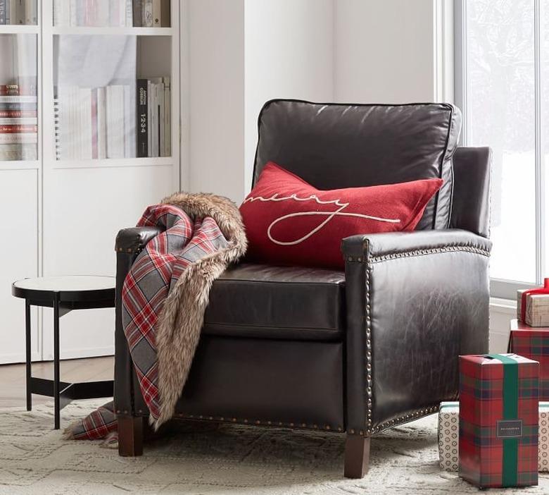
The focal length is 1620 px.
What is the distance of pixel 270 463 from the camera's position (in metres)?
4.11

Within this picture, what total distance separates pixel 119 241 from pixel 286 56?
269cm

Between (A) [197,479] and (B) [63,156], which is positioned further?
(B) [63,156]

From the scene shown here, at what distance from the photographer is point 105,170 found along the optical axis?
6.68m

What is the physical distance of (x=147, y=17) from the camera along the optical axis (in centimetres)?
681

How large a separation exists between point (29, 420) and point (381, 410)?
4.62 ft

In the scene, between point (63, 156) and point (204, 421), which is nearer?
point (204, 421)

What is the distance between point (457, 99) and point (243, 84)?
89 cm

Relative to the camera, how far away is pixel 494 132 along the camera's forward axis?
6061mm

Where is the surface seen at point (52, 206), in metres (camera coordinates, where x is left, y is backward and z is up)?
(0.89, -6.50, 0.17)

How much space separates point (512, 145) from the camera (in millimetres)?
5918

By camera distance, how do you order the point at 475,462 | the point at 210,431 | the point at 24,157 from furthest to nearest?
1. the point at 24,157
2. the point at 210,431
3. the point at 475,462

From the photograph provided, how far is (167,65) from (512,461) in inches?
141

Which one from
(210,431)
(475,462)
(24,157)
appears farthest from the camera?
(24,157)

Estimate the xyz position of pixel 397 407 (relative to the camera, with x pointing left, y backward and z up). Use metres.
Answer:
(-0.30, -3.98, -0.39)

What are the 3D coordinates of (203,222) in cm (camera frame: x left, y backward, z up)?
(20, -449, 7)

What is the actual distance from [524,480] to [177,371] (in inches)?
35.2

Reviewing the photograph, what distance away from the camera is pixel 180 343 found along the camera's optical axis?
13.1ft

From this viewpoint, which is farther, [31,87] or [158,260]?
[31,87]

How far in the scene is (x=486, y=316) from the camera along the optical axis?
4557 mm

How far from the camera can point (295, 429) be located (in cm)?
435

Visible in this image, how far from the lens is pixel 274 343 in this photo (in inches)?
156

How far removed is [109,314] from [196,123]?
0.89m
